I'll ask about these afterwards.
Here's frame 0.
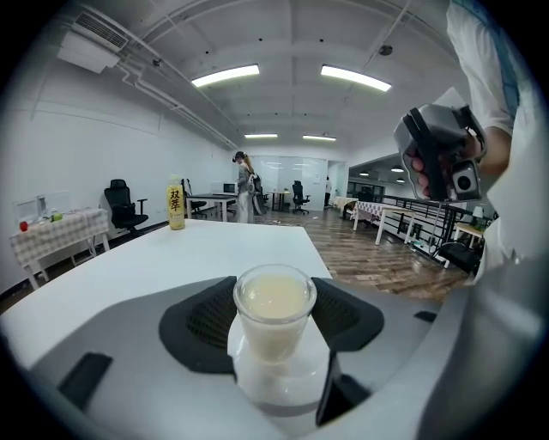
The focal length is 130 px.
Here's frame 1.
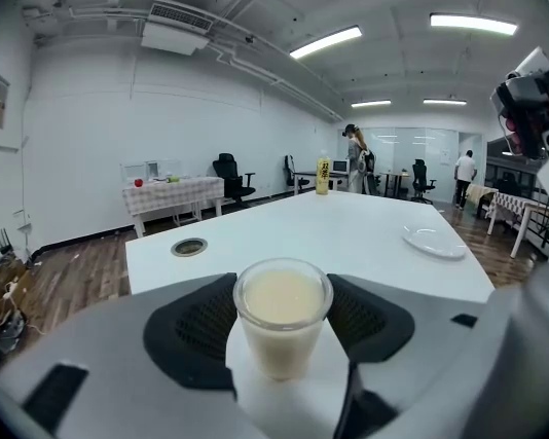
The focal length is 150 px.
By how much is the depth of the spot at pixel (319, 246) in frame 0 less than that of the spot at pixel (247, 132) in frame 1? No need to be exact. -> 0.8 m
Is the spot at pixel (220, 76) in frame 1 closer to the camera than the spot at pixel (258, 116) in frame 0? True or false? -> true
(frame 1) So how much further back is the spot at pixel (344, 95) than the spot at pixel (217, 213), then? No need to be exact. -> 2.5 m
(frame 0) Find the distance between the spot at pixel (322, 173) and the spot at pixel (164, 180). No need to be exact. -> 5.6 m
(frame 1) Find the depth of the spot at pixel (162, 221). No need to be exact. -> 2.2 m
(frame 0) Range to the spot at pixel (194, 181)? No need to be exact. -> 3.5 m
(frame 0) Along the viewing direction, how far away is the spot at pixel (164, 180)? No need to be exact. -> 2.5 m
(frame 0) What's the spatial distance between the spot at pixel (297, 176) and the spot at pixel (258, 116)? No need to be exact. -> 2.9 m
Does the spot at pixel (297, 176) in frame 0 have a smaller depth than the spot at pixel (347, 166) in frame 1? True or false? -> false
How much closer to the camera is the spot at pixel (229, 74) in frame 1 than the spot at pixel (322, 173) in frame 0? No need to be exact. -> 3.1 m
